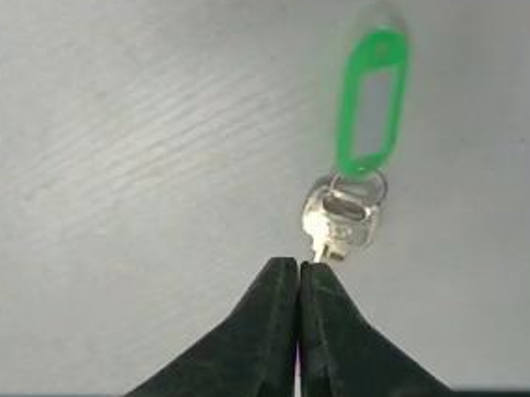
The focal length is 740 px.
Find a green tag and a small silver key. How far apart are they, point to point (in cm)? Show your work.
Green tag: at (376, 71), depth: about 22.4 cm
Small silver key: at (338, 219), depth: about 24.5 cm
Difference in the image plane: about 4.7 cm
Depth difference = 24.5 - 22.4 = 2.1 cm
Distance = sqrt(difference in the image plane^2 + depth difference^2) = sqrt(4.7^2 + 2.1^2) = 5.1 cm
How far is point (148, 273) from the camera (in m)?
0.25
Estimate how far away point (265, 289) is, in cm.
12.1
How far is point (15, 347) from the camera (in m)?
0.26
